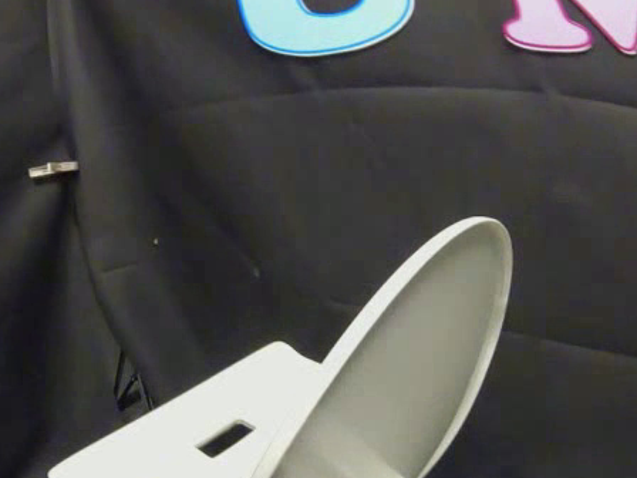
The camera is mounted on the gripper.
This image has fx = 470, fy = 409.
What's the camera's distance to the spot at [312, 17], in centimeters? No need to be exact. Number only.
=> 72
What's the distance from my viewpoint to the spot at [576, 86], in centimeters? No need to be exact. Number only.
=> 53
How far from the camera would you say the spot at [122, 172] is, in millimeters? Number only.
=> 1047
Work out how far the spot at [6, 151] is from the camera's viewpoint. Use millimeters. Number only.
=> 908
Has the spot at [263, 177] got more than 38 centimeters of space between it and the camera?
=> yes
